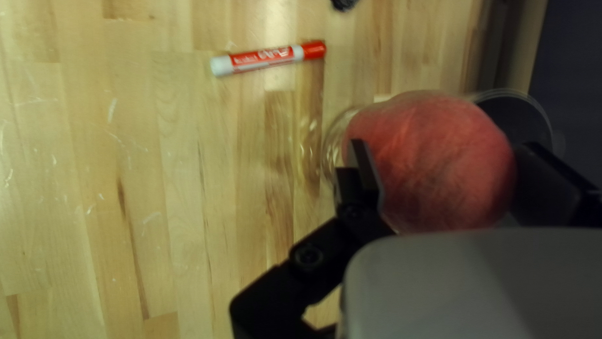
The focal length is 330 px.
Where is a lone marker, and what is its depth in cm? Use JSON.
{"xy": [264, 58], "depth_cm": 32.2}
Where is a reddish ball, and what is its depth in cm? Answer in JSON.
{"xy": [442, 160], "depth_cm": 14.2}
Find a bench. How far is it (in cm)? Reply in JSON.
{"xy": [93, 157], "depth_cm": 29.9}
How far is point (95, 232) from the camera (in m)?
0.316
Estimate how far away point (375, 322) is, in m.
0.062
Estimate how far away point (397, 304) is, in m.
0.065
